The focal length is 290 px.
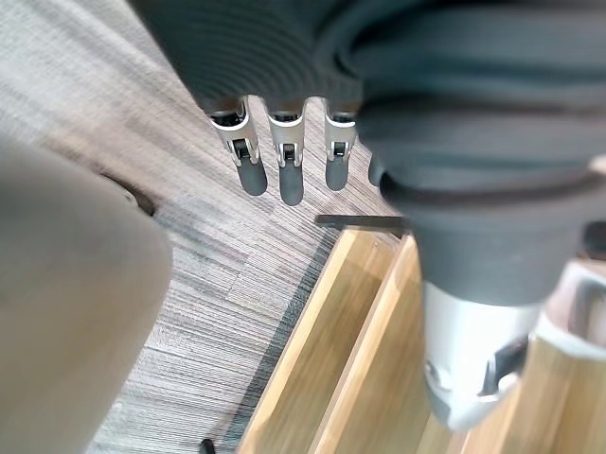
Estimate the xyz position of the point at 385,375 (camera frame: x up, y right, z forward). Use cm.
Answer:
(-19.8, 10.5, 40.2)

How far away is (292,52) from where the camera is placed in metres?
0.06

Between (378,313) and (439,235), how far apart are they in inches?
14.72

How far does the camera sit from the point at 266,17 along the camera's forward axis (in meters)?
0.06

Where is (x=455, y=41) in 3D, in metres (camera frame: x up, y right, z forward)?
(0.029, 0.022, 0.044)

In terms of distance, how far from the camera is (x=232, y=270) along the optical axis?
0.58 meters

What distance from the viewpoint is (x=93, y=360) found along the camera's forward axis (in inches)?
6.29

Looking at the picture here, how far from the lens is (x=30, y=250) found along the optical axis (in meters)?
0.13

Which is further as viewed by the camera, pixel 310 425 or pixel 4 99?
pixel 310 425

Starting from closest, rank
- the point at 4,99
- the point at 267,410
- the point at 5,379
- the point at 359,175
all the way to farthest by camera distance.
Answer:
1. the point at 5,379
2. the point at 4,99
3. the point at 267,410
4. the point at 359,175

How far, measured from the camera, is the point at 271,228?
2.014ft

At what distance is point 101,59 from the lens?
45.2cm

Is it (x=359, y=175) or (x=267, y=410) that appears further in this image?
(x=359, y=175)

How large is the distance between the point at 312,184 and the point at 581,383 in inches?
21.05

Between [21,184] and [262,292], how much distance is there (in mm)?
495

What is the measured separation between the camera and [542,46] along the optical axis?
0.04 meters

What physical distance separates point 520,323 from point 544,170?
0.03 m

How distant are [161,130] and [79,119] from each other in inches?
4.50

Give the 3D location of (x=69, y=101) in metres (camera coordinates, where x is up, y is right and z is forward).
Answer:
(0.205, -0.370, 0.439)

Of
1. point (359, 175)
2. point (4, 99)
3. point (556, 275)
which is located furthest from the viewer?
point (359, 175)

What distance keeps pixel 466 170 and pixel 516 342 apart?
4.3 centimetres

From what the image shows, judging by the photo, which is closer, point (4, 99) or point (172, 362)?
point (4, 99)

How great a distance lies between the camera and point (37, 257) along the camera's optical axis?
136mm
